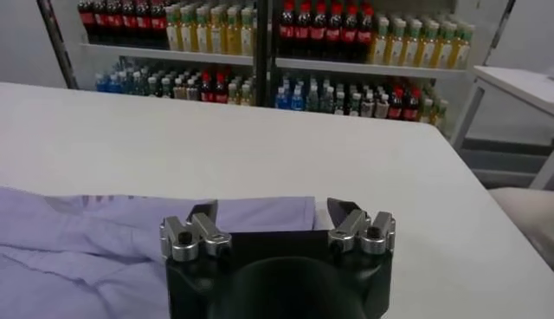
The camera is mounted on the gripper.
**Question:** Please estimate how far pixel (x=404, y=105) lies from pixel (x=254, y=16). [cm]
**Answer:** ~83.8 cm

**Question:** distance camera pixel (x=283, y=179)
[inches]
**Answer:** ~17.3 in

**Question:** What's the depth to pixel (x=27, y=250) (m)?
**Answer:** ~0.305 m

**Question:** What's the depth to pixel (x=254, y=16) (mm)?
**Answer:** ~1309 mm

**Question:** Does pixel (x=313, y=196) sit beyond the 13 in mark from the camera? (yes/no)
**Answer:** Yes

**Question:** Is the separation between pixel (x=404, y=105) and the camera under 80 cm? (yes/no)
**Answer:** No

